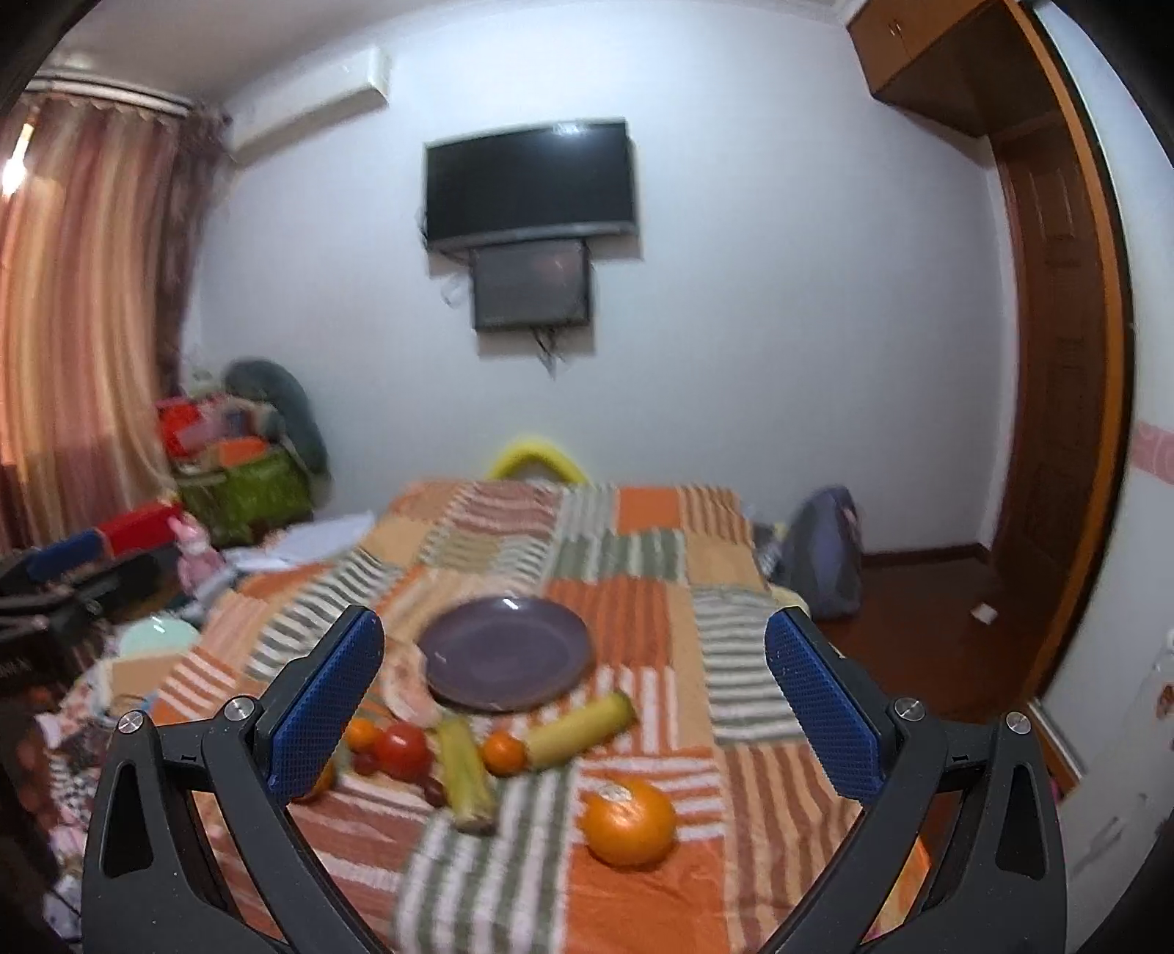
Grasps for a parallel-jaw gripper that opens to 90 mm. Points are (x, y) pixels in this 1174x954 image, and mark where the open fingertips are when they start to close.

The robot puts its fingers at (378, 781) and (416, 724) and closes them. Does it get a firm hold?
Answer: Yes

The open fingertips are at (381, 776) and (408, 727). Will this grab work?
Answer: Yes

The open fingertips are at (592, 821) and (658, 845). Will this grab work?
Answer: No

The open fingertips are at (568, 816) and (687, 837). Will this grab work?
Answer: Yes

